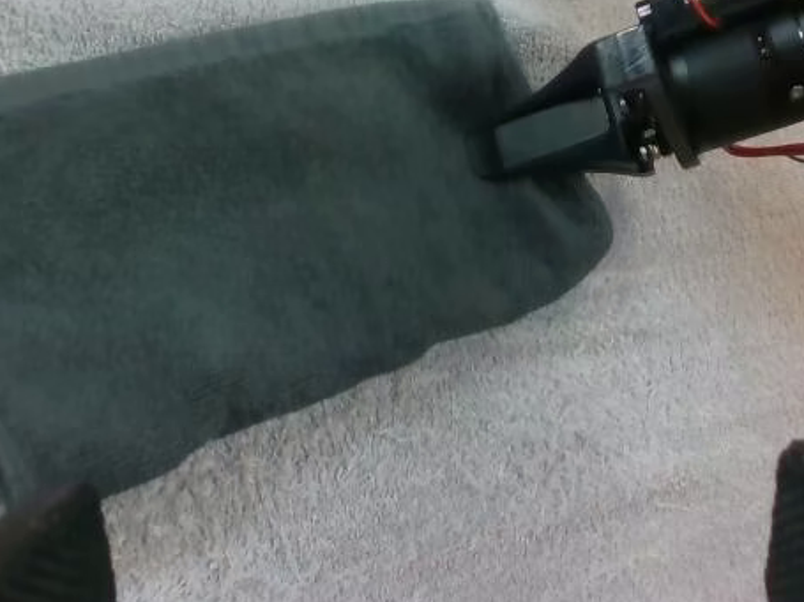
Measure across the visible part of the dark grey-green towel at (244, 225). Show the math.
Real size: about 14.4 cm
Opposite edges: (171, 43), (314, 399)
Apparent size = sqrt((314 - 171)^2 + (399 - 43)^2) = 384 px
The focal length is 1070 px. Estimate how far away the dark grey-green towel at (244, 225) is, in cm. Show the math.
Distance from the camera = focal length * real size / apparent size = 1070 * 14.4 / 384 = 40.1 cm
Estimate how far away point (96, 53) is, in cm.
39.0
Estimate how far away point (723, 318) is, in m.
0.544
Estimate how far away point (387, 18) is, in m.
0.476
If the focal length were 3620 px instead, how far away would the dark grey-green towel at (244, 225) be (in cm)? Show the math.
Distance from the camera = focal length * real size / apparent size = 3620 * 14.4 / 384 = 135.8 cm
